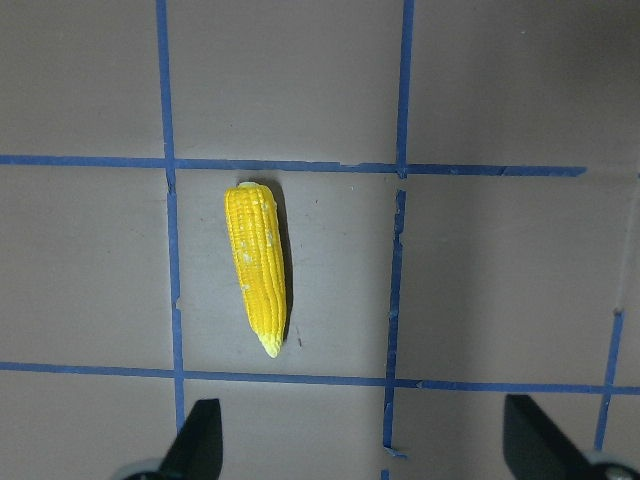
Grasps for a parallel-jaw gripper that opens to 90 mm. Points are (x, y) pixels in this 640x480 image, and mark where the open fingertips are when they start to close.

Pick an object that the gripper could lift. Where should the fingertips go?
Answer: [[232, 274], [295, 268]]

